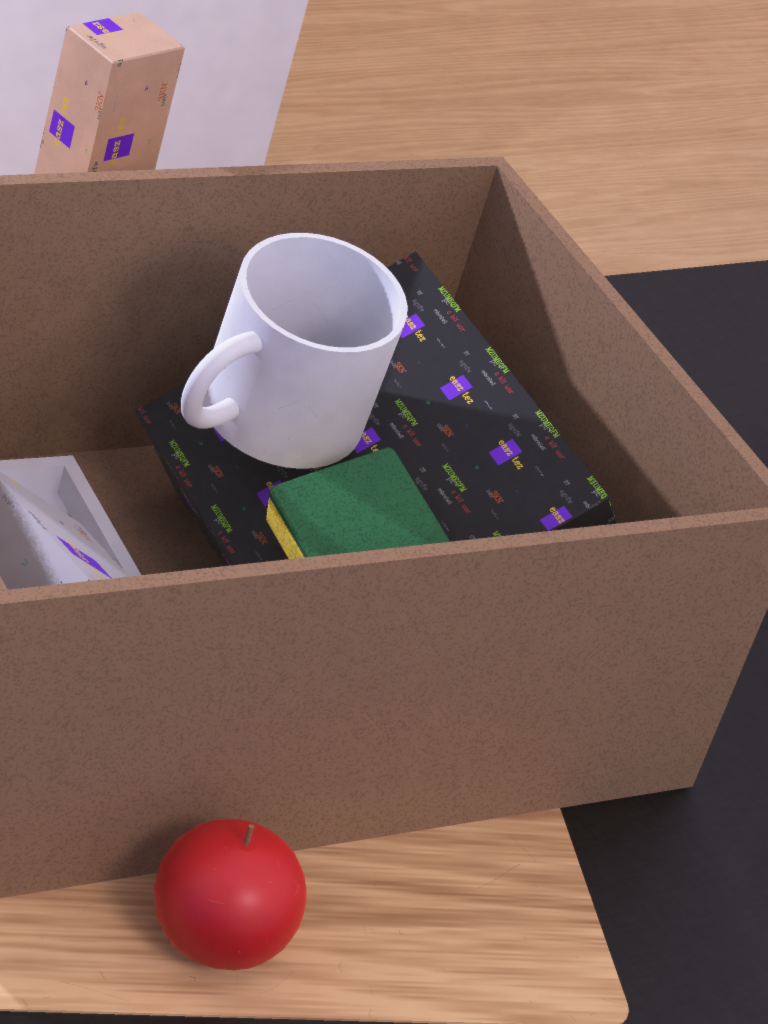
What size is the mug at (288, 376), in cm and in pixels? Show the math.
Physical size ≈ 11.1 cm
Endpoints: (252, 456), (350, 244)
Size in pixels = √((350 - 252)² + (456 - 244)²) = 234 px
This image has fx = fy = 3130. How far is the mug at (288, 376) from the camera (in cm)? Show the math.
Distance from the camera = focal length · physical size / size in pixels = 3130 · 11.1 / 234 = 148.5 cm
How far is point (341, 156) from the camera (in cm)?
387.5
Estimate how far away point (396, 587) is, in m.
1.332
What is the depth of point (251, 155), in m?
3.464
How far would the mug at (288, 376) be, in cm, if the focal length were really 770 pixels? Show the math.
Distance from the camera = focal length · physical size / size in pixels = 770 · 11.1 / 234 = 36.5 cm
